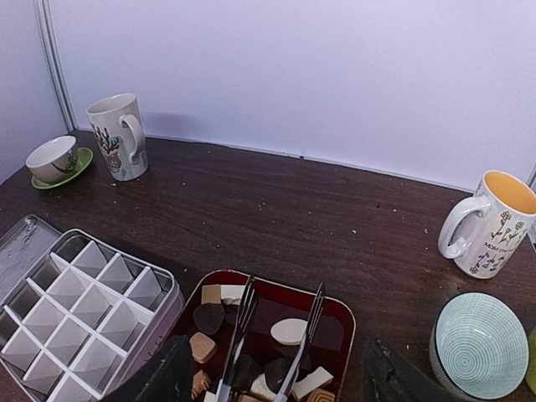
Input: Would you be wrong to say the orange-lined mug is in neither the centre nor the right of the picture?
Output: Yes
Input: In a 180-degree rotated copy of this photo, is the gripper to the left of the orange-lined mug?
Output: No
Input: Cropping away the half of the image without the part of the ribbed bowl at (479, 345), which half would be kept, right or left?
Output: Right
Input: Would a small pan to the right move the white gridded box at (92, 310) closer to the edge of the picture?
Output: Yes
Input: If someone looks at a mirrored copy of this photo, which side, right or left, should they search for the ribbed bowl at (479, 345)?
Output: Left
